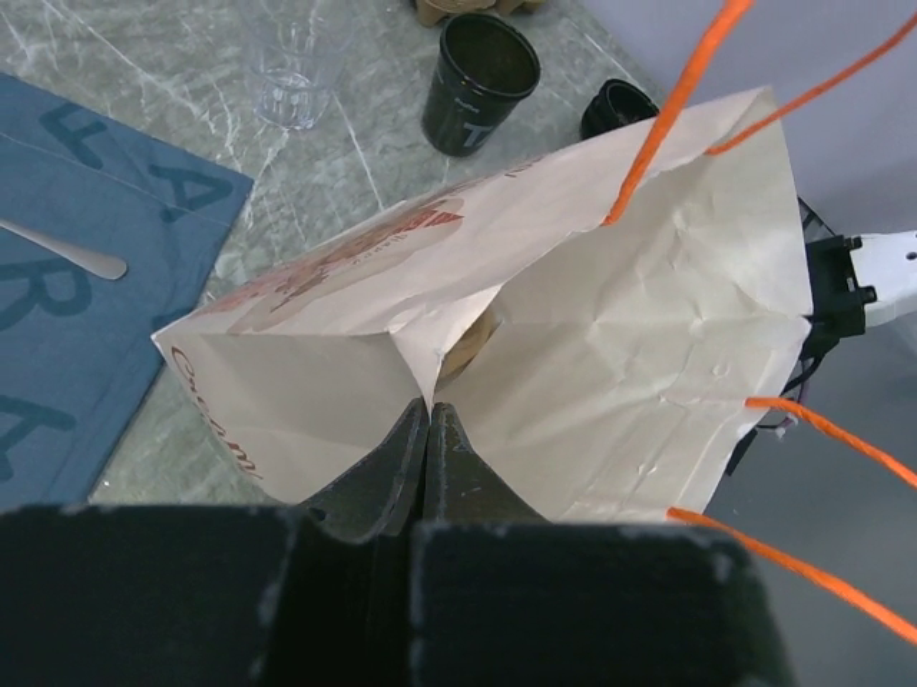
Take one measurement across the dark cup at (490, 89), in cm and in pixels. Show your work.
Real size ≈ 7.9 cm
Endpoints: (432, 77), (523, 97)
Size in pixels = √((523 - 432)² + (97 - 77)²) = 93 px
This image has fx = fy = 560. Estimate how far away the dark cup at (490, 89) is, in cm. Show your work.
Distance = focal length · real size / size in pixels = 560 · 7.9 / 93 = 47.6 cm
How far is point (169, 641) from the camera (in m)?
0.029
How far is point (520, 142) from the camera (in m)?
0.575
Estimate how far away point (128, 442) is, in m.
0.352
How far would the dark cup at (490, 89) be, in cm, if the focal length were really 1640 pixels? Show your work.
Distance = focal length · real size / size in pixels = 1640 · 7.9 / 93 = 139.3 cm
